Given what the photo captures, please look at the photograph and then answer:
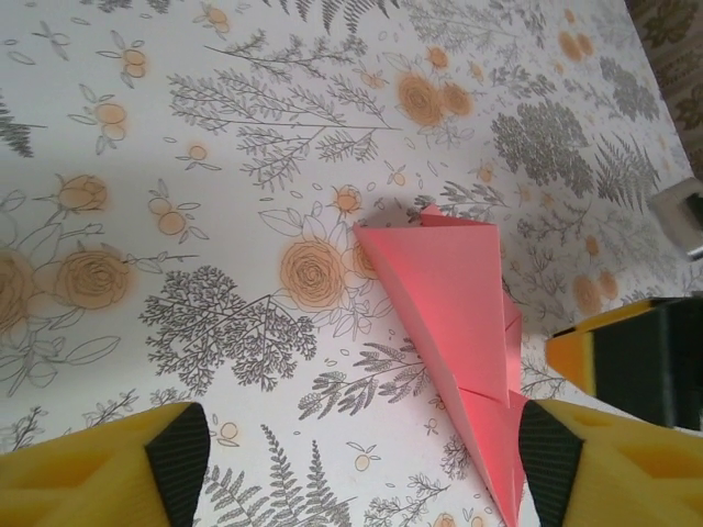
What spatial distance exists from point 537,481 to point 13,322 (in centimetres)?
19.1

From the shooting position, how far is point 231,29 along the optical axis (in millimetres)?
257

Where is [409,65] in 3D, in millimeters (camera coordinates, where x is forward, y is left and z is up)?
(333, -42, 156)

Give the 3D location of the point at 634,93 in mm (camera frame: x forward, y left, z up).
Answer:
(550, -362, 221)

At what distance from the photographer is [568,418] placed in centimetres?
7.8

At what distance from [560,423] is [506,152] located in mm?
331

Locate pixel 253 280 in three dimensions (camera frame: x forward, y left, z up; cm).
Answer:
(22.2, 5.3, -0.8)

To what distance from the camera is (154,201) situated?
207 mm

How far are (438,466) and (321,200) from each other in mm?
171

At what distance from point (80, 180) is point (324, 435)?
168mm

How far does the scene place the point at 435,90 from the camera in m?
0.341

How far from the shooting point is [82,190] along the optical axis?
192 millimetres

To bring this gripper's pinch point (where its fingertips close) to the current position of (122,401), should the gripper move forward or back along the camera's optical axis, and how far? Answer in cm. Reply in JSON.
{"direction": "forward", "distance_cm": 8.4}

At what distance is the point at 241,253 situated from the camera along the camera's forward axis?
0.222 m

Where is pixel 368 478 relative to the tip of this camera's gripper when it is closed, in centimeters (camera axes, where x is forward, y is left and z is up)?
(13.1, -0.5, -7.8)

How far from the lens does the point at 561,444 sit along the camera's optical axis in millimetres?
76

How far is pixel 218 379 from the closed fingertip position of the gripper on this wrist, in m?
0.126

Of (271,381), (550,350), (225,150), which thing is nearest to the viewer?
(271,381)

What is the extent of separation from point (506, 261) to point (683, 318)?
0.429ft

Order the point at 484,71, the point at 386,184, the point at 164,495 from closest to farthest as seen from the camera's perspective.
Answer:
the point at 164,495 → the point at 386,184 → the point at 484,71

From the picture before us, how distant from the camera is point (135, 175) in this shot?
0.206 meters

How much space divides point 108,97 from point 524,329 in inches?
11.85

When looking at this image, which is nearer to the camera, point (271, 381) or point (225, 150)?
point (271, 381)

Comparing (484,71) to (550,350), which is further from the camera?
(484,71)

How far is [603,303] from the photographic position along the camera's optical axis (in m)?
0.382

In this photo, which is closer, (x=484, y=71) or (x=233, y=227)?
(x=233, y=227)

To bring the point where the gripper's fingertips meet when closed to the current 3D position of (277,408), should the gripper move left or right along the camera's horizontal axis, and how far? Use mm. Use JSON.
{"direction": "left", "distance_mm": 40}
